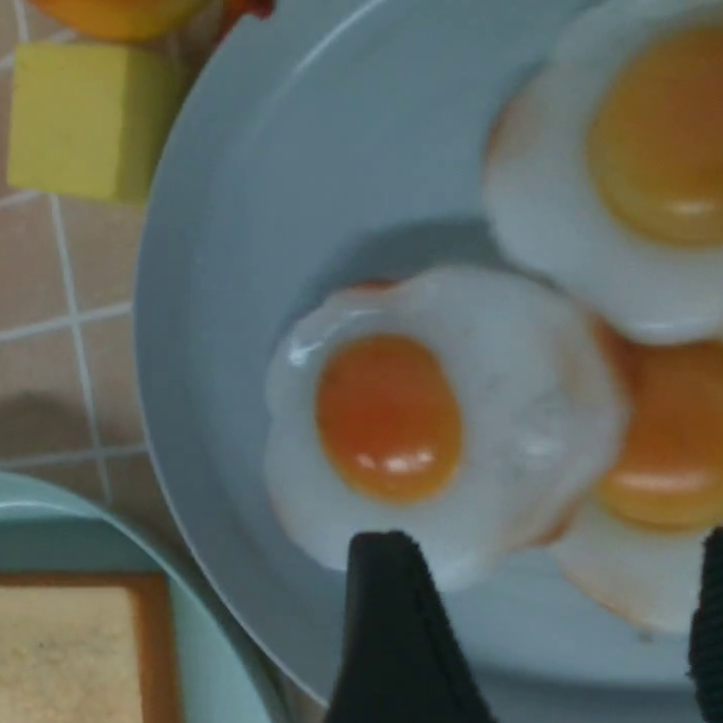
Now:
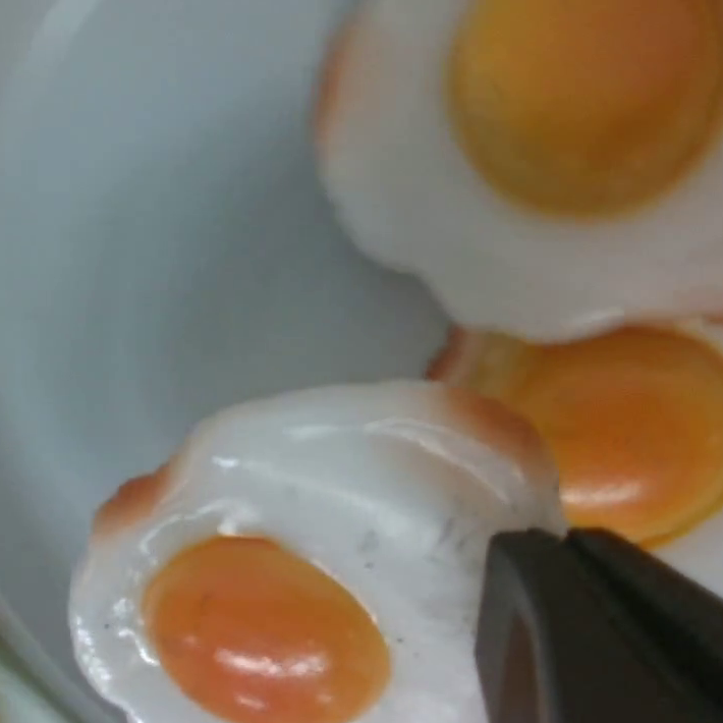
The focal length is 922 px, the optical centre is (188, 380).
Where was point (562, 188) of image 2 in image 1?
[668, 219]
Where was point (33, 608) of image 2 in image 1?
[219, 534]
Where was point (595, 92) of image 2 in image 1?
[695, 146]
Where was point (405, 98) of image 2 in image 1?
[550, 149]
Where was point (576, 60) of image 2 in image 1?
[682, 122]
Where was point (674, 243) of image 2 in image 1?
out of view
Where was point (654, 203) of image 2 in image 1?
out of view
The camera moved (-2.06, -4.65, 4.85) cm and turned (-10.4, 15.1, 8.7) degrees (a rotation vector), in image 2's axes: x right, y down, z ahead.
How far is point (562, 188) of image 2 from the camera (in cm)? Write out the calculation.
In image 1: (668, 219)
Lens distortion: small
Without the rotation = (668, 219) rotated by (10.4, -15.1, -8.7) degrees = (368, 11)
Parallax in x = 368 - 562 = -194 px
Pixels from centre = 368 - 188 = 180 px
Depth = (focal length * move right - pixels from centre * move ahead) / parallax = (922 * (-2.06) - 180 * 4.85) / (-194) = (-1899.32 - 873) / (-194) = -2772.32 / (-194) = 14.3 cm
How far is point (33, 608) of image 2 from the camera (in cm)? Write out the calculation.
In image 1: (219, 534)
Lens distortion: small
Without the rotation = (219, 534) rotated by (10.4, -15.1, -8.7) degrees = (-16, 379)
Parallax in y = 379 - 608 = -229 px
Pixels from centre = 379 - 380 = -1 px
Depth = (focal length * move down - pixels from centre * move ahead) / parallax = (922 * (-4.65) - (-1) * 4.85) / (-229) = (-4287.3 - (-4.85)) / (-229) = -4282.45 / (-229) = 18.7 cm
